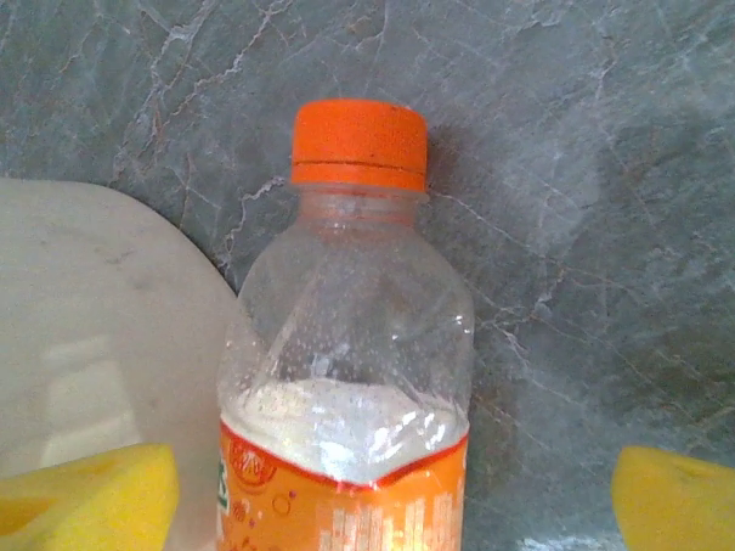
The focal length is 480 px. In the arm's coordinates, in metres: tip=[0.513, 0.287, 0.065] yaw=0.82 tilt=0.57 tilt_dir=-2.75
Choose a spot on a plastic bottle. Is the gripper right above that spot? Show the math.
Plastic bottle: at (344, 377)
Spot straight below the gripper: (395, 466)
Offset right in the picture ≈ -0.011 m
Offset up in the picture ≈ 0.017 m
Picture right, in the arm's axes = (cos(yaw), sin(yaw)) = (cos(0.82), sin(0.82)) = (0.682, 0.731)
Picture up, in the arm's axes = (-sin(yaw), cos(yaw)) = (-0.731, 0.682)
Move = offset right × picture right + offset up × picture up = -0.011 × (0.682, 0.731) + 0.017 × (-0.731, 0.682) = (-0.020, 0.004) m
Goal = tip + move = (0.513, 0.287) + (-0.020, 0.004) = (0.493, 0.291) m
Length of the move = √((-0.020)² + 0.004²) = 0.02040 m
Lined up (within 0.02 m)? 0.02040 ≥ 0.02, so no
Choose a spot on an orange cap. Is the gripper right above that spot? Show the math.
Orange cap: at (366, 142)
Spot straight below the gripper: (395, 466)
Offset right in the picture ≈ -0.014 m
Offset up in the picture ≈ 0.062 m
Picture right, in the arm's axes = (cos(yaw), sin(yaw)) = (cos(0.82), sin(0.82)) = (0.682, 0.731)
Picture up, in the arm's axes = (-sin(yaw), cos(yaw)) = (-0.731, 0.682)
Move = offset right × picture right + offset up × picture up = -0.014 × (0.682, 0.731) + 0.062 × (-0.731, 0.682) = (-0.055, 0.032) m
Goal = tip + move = (0.513, 0.287) + (-0.055, 0.032) = (0.458, 0.319) m
Length of the move = √((-0.055)² + 0.032²) = 0.064 m
Lined up (within 0.02 m)? 0.064 ≥ 0.02, so no
